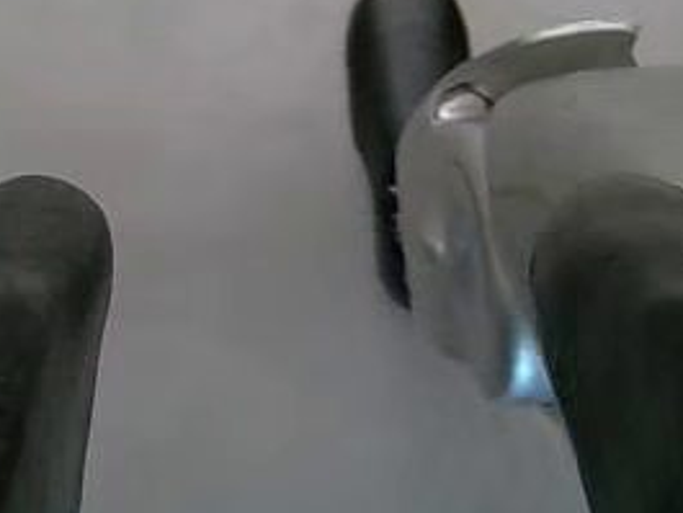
* **the surface at (418, 14) camera depth (cm):** 57
* **deeper object, the surface at (509, 19) vs the surface at (86, 338):** surface at (509, 19)
* **Distance (the surface at (418, 14), the surface at (509, 19)) (cm):** 6
* **line length the surface at (555, 326) to the surface at (488, 32) (cm):** 52
* **closer to camera (the surface at (194, 259) vs the surface at (555, 326)):** surface at (555, 326)
* **depth reading for the surface at (488, 32) (cm):** 60
* **the surface at (161, 39) depth (cm):** 59
